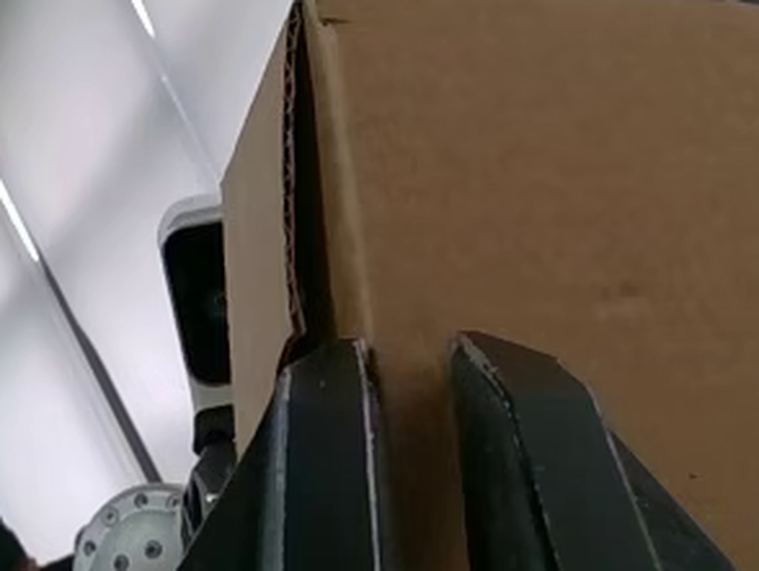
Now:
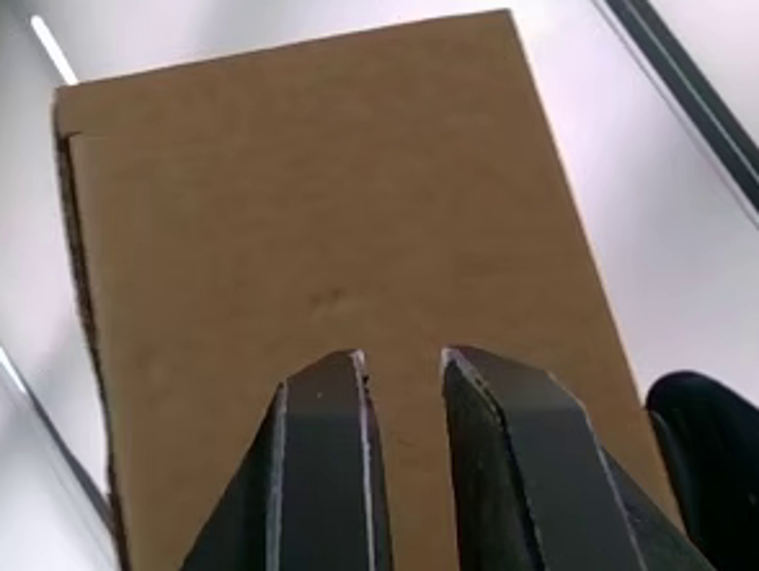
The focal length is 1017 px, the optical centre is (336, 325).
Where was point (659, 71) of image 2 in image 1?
out of view
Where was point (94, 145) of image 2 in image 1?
moved
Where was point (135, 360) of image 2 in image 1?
moved
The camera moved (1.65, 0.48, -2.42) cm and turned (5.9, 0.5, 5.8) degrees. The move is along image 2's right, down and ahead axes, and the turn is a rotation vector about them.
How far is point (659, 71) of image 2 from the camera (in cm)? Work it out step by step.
In image 1: out of view, so can't triangulate
Depth ~ 109.8 cm
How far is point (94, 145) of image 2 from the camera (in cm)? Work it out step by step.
In image 1: it moved, so can't triangulate
Depth ~ 12.7 cm
